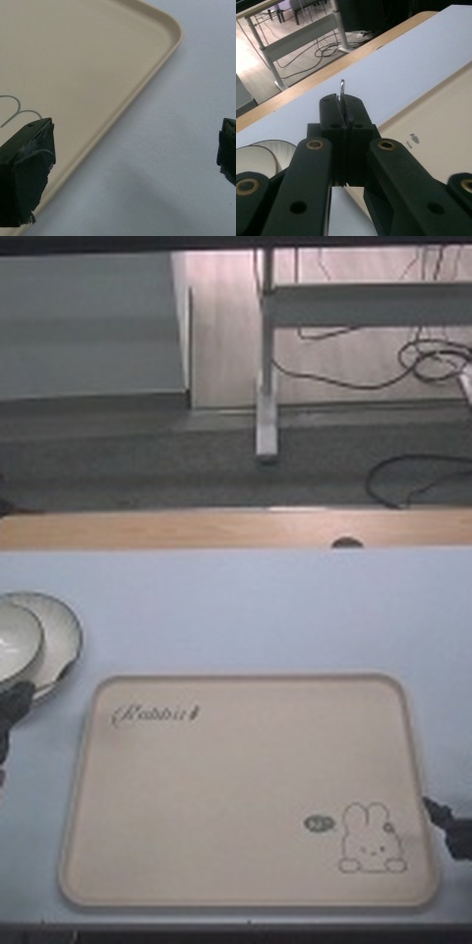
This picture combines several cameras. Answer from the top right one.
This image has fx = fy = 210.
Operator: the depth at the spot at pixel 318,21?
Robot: 198.9 cm.
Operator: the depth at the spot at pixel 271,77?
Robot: 222.7 cm.
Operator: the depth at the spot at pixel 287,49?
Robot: 191.7 cm.
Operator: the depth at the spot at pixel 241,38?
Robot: 367.7 cm.
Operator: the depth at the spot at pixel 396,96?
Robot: 40.7 cm.
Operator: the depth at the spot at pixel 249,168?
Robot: 27.2 cm.
